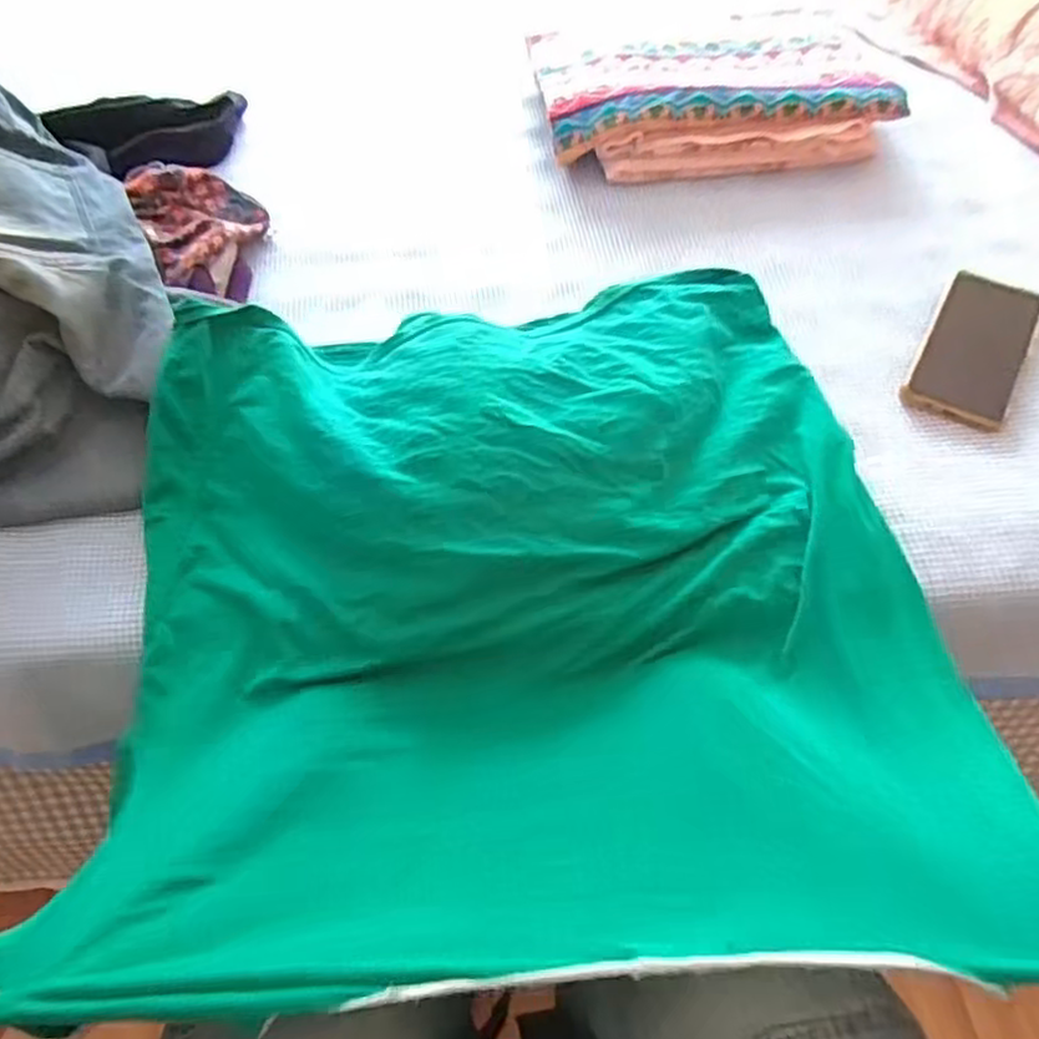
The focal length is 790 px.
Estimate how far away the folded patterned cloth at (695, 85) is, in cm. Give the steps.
Opposite edges: (544, 119), (897, 83)
Physical size ~ 39.0 cm
Size in pixels = sqrt((897 - 544)**2 + (119 - 83)**2) = 355 px
Distance from the camera = focal length * physical size / size in pixels = 790 * 39.0 / 355 = 86.8 cm
